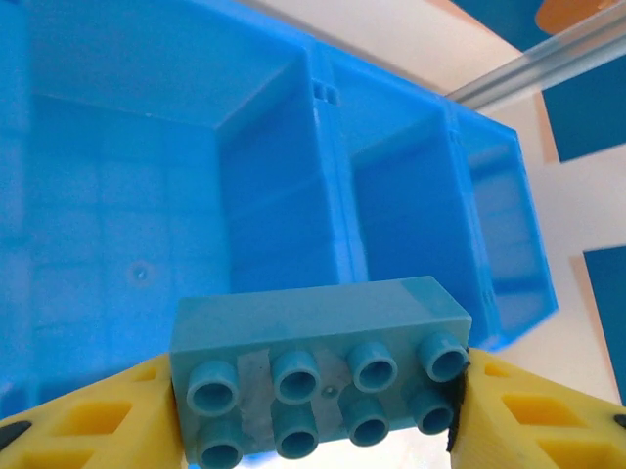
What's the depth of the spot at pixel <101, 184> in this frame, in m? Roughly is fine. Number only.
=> 0.23
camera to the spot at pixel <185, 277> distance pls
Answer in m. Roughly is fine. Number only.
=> 0.25
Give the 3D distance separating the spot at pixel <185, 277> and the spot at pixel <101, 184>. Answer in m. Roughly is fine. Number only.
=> 0.08
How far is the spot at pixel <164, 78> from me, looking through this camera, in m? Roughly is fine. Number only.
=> 0.22
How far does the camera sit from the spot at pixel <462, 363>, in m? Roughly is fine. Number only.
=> 0.08
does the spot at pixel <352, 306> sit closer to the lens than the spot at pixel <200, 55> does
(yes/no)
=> yes
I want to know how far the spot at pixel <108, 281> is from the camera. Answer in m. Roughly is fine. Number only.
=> 0.22
